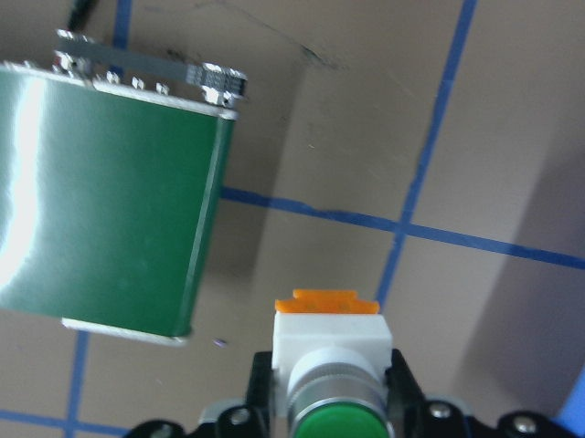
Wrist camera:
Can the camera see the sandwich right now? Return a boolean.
False
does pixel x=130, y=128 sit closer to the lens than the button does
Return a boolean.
False
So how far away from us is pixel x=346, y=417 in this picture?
123 millimeters
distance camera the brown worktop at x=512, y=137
328 millimeters
